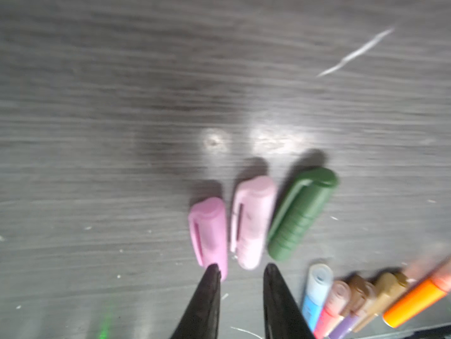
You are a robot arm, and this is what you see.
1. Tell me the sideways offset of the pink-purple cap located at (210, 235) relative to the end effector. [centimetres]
1.3 left
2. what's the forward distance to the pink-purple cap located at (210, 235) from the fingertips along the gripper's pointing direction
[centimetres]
1.1
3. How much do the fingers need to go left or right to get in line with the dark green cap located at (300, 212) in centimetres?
2.9 right
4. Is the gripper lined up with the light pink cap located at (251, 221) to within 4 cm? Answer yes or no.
yes
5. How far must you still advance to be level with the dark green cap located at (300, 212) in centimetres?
1.5
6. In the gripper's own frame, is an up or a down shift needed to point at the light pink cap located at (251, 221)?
up
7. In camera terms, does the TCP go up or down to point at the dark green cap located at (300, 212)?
up
